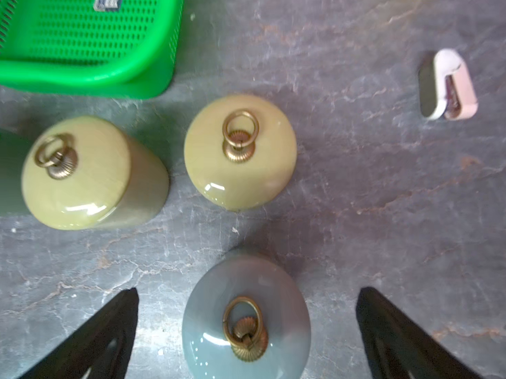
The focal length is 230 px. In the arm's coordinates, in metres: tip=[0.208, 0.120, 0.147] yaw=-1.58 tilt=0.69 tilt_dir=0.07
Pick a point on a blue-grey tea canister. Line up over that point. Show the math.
Blue-grey tea canister: pixel (246, 322)
Where the gripper would land: (249, 279)
Gap right in the picture ≈ -0.002 m
Gap up in the picture ≈ -0.021 m
Picture right, in the arm's axes = (cos(yaw), sin(yaw)) = (cos(-1.58), sin(-1.58)) = (-0.009, -1.000)
Picture up, in the arm's axes = (-sin(yaw), cos(yaw)) = (1.000, -0.009)
Move = gap right × picture right + gap up × picture up = -0.002 × (-0.009, -1.000) + (-0.021) × (1.000, -0.009) = (-0.021, 0.002) m
Target = tip + move = (0.208, 0.120) + (-0.021, 0.002) = (0.187, 0.122) m
Distance to move = √((-0.021)² + 0.002²) = 0.021 m
Lined up before the move (within 0.02 m)? 0.021 ≥ 0.02, so no
